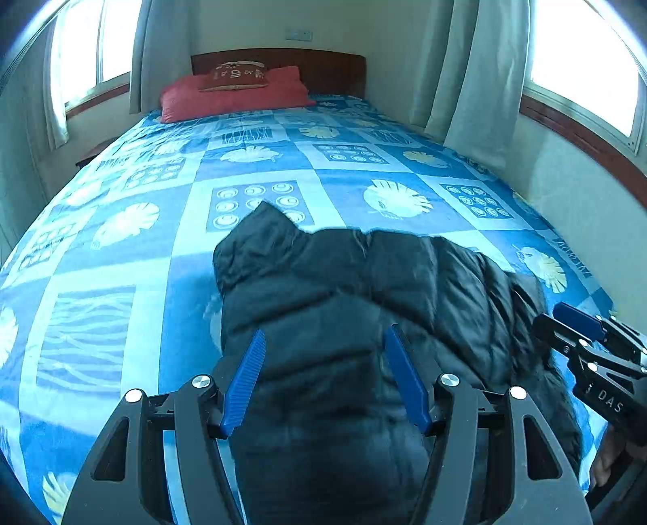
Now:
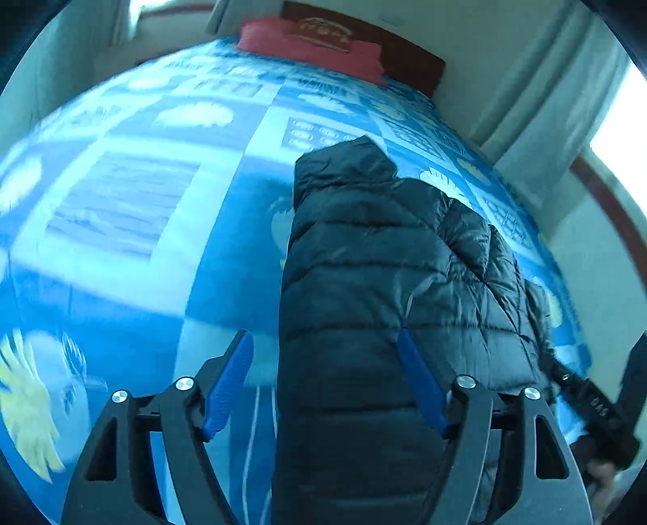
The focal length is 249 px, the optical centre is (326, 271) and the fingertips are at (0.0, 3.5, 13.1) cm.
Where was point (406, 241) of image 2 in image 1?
[317, 324]
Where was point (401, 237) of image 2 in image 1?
[311, 321]
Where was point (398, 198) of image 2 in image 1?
[302, 270]
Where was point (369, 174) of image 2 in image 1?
[269, 253]
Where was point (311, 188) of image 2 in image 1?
[225, 289]
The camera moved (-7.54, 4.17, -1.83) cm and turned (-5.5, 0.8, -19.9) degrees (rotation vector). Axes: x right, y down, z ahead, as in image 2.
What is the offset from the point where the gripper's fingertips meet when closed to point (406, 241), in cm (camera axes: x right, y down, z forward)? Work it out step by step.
Same point in image 1: (317, 324)
Lens distortion: small
Corrected for the turn = (317, 324) rotated by (5.5, -0.8, 19.9) degrees = (301, 293)
Shift in x = 301 - 406 = -105 px
Pixels from centre = 301 - 326 = -25 px
Depth = (focal length × move right - pixels from centre × move ahead) / shift = (249 × (-7.54) - (-25) × (-1.83)) / (-105) = (-1877.46 - 45.75) / (-105) = -1923.21 / (-105) = 18.3 cm
Right of the camera ≈ 6.2 cm
Down from the camera ≈ -2.3 cm
From the fingertips = (right, down, depth) - fingertips = (6.2, -2.3, 18.3) - (0.0, 3.5, 13.1) = (6.2, -5.8, 5.2) cm
Between the fingers? no
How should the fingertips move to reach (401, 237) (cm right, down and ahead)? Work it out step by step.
Same point in image 1: (311, 321)
Lens distortion: small
Corrected for the turn = (311, 321) rotated by (5.5, -0.8, 19.9) degrees = (296, 289)
Shift in x = 296 - 401 = -105 px
Pixels from centre = 296 - 326 = -30 px
Depth = (focal length × move right - pixels from centre × move ahead) / shift = (249 × (-7.54) - (-30) × (-1.83)) / (-105) = (-1877.46 - 54.9) / (-105) = -1932.36 / (-105) = 18.4 cm
Right of the camera ≈ 5.8 cm
Down from the camera ≈ -2.6 cm
From the fingertips = (right, down, depth) - fingertips = (5.8, -2.6, 18.4) - (0.0, 3.5, 13.1) = (5.8, -6.1, 5.3) cm
Between the fingers? no
